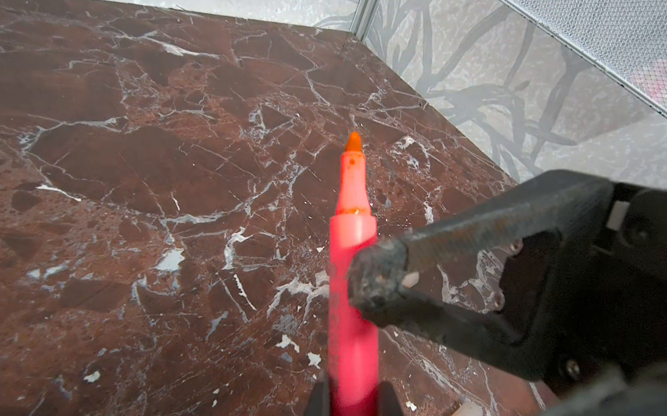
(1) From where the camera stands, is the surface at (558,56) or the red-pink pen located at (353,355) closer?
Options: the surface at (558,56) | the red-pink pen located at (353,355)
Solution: the red-pink pen located at (353,355)
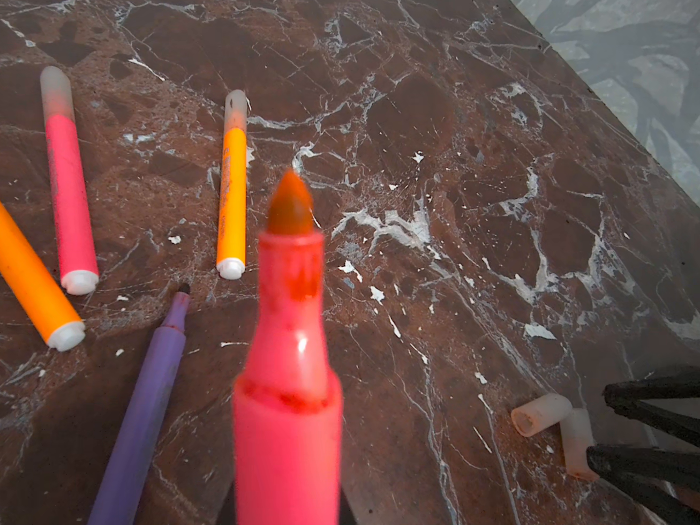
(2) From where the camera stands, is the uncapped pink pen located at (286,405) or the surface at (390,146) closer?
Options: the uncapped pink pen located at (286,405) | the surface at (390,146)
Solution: the uncapped pink pen located at (286,405)
